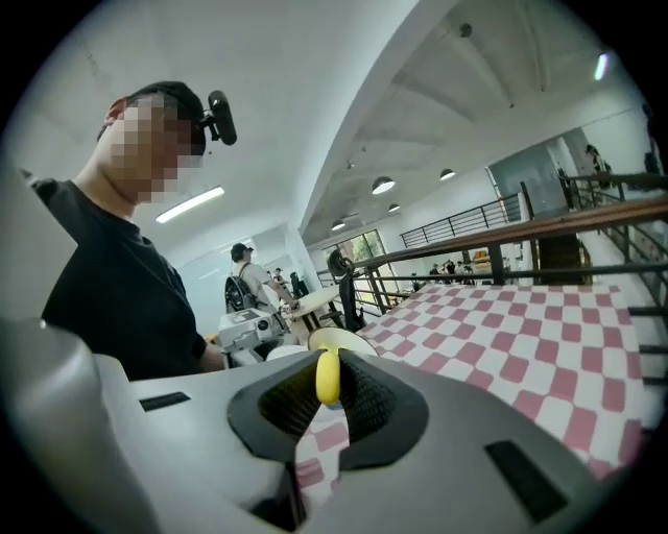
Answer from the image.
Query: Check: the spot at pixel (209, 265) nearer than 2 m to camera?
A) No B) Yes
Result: A
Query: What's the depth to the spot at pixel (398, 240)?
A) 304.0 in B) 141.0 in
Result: A
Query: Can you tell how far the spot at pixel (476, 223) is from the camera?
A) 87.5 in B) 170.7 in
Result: B
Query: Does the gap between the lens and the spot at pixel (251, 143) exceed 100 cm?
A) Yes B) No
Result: A
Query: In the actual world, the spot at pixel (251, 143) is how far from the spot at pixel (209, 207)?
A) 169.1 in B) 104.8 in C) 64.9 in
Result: C
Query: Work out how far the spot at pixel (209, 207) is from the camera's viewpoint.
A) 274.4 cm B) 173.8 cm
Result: A
